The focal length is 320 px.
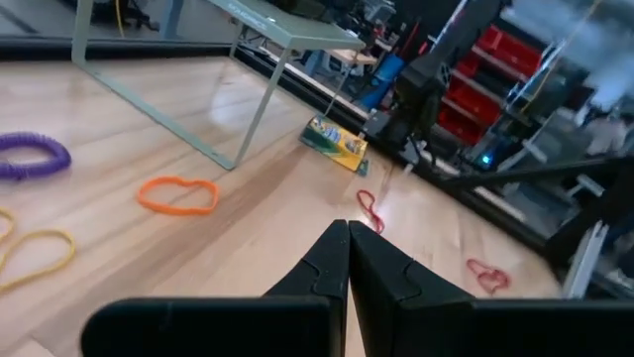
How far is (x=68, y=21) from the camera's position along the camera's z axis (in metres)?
2.21

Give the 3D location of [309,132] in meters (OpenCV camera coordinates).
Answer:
(-0.015, -0.074, 0.484)

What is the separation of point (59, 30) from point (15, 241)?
259.3cm

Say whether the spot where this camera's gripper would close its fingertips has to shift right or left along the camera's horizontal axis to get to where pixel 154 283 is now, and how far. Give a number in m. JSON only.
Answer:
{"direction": "left", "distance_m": 0.119}

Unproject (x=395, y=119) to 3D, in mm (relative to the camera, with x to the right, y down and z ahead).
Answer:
(142, -116, 599)

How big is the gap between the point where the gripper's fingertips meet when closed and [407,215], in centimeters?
37.4

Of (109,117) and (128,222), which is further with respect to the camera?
(109,117)

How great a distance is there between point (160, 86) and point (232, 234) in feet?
0.84

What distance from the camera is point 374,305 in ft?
0.23

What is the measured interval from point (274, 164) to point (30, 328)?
0.893ft

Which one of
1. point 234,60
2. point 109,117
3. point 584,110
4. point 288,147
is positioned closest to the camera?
point 109,117

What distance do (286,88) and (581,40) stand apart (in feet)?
14.12

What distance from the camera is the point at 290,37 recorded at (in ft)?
0.90

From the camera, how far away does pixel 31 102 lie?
0.28 metres

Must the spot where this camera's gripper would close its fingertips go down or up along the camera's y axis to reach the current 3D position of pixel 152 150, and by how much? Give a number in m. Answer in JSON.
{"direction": "up", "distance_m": 0.049}

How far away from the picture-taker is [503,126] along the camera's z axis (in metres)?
3.46

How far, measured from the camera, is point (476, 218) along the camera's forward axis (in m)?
0.59

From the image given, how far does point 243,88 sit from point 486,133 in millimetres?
3617

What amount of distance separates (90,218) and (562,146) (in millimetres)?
3663

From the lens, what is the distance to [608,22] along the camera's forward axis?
133.16 inches

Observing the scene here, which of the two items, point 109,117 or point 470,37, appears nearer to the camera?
point 109,117

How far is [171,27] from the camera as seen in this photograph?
248.7 cm

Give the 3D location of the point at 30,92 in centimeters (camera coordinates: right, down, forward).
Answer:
(-26.5, -8.1, 29.1)

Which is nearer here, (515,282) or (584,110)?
(515,282)

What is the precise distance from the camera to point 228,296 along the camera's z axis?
0.746ft

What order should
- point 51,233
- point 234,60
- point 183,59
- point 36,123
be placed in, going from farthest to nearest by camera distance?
1. point 234,60
2. point 183,59
3. point 36,123
4. point 51,233

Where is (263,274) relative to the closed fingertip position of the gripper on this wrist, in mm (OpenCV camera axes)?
(-56, 55, 148)
